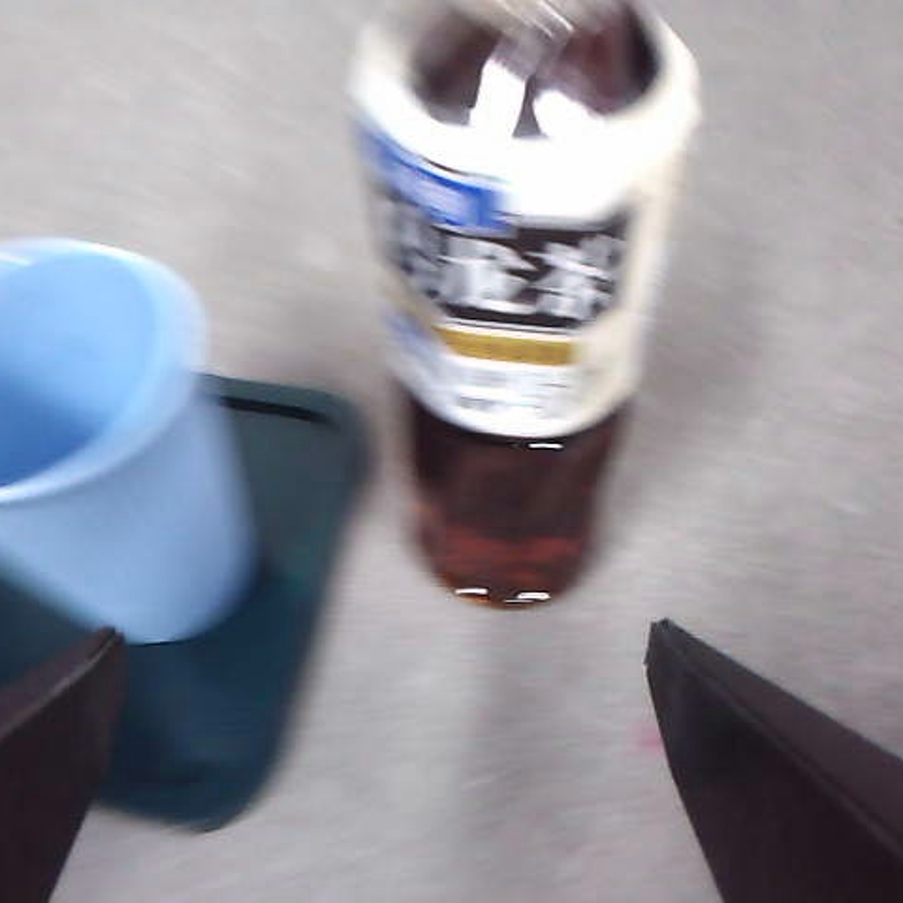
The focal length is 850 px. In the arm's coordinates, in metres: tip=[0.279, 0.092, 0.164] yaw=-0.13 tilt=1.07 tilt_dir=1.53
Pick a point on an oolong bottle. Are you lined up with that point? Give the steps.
Oolong bottle: at (522, 283)
Spot straight below the gripper: (462, 888)
Offset right in the image: about 0.025 m
Offset up in the image: about 0.065 m
Image right, in the arm's axes = (cos(yaw), sin(yaw)) = (cos(-0.13), sin(-0.13)) = (0.992, -0.130)
Image up, in the arm's axes = (-sin(yaw), cos(yaw)) = (0.130, 0.992)
Move = offset right * image right + offset up * image up = 0.025 * (0.992, -0.130) + 0.065 * (0.130, 0.992) = (0.033, 0.061) m
Target = tip + move = (0.279, 0.092) + (0.033, 0.061) = (0.312, 0.153) m
Distance to move = sqrt(0.033^2 + 0.061^2) = 0.069 m
Lined up (within 0.02 m)? 0.069 >= 0.02, so no
